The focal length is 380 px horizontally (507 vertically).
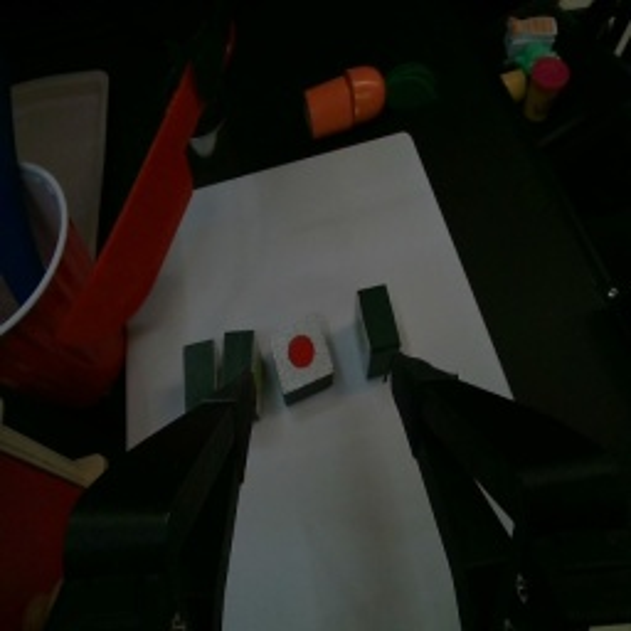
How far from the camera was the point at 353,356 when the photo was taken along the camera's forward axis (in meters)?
0.260

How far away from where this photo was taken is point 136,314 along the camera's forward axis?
0.941ft

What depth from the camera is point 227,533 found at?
108 mm

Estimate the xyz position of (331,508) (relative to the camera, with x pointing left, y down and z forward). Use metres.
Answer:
(-0.008, 0.084, 0.222)

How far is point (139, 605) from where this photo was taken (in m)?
0.066

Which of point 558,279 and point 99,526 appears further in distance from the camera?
point 558,279

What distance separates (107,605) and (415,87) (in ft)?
1.178

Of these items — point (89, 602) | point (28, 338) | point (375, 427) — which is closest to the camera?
point (89, 602)

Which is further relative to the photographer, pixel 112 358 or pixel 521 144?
pixel 521 144

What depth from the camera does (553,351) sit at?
25.0cm

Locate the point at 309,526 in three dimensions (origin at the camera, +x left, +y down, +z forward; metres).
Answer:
(0.005, 0.091, 0.220)

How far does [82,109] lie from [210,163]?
16.7 cm

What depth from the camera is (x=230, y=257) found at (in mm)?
301

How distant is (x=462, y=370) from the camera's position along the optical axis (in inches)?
9.82

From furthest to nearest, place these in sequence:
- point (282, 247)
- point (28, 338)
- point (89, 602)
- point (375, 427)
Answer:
point (282, 247)
point (375, 427)
point (28, 338)
point (89, 602)

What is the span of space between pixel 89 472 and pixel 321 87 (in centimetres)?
28.5

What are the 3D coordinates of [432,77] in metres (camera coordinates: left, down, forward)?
(-0.106, -0.165, 0.347)

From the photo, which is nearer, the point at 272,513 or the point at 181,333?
the point at 272,513

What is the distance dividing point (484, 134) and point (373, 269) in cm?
14.9

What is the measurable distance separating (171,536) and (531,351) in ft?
0.814

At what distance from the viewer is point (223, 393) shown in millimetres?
114

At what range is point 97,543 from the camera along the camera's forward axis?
68mm

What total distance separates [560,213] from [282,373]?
23.5cm
